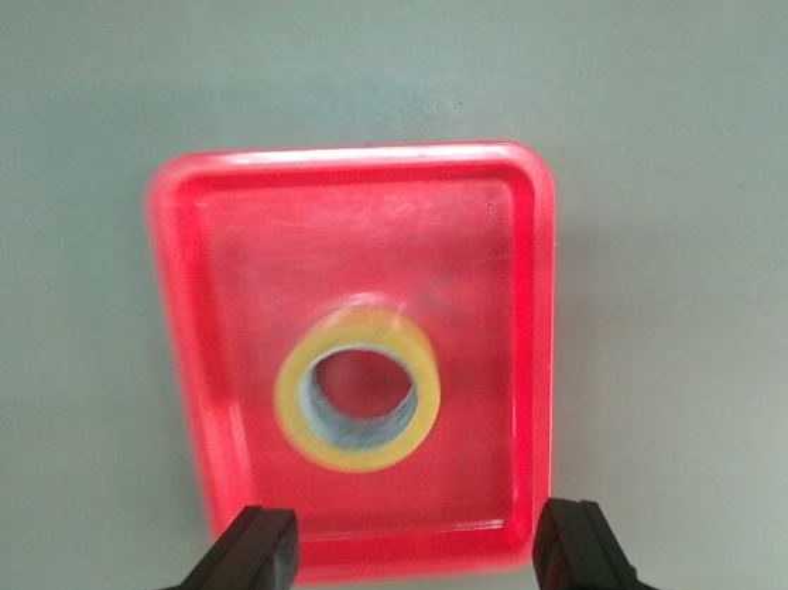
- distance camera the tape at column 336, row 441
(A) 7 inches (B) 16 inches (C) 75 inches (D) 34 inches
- B
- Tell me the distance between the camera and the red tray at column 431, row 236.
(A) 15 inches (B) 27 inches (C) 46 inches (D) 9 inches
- A
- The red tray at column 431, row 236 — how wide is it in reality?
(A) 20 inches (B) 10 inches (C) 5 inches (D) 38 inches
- B
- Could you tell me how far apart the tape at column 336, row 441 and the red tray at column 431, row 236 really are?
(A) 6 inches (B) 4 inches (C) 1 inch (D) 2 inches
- A
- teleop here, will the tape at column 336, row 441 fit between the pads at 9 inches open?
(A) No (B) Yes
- B
